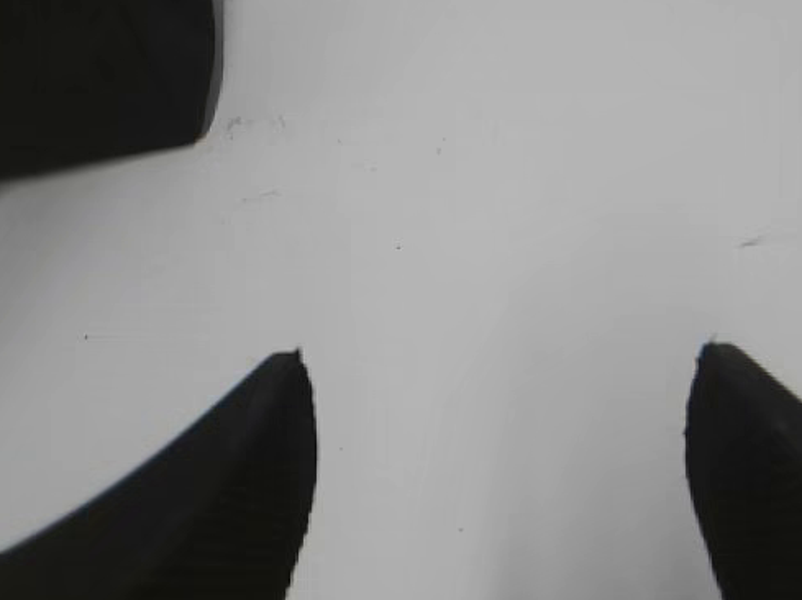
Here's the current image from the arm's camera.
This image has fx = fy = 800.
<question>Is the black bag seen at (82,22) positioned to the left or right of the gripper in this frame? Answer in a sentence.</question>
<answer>With the gripper as reference, the black bag seen at (82,22) sits to the left.</answer>
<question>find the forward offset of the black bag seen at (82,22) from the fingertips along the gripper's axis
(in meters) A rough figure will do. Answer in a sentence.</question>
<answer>The along-axis distance from the fingertips to the black bag seen at (82,22) works out to 0.30 meters.</answer>
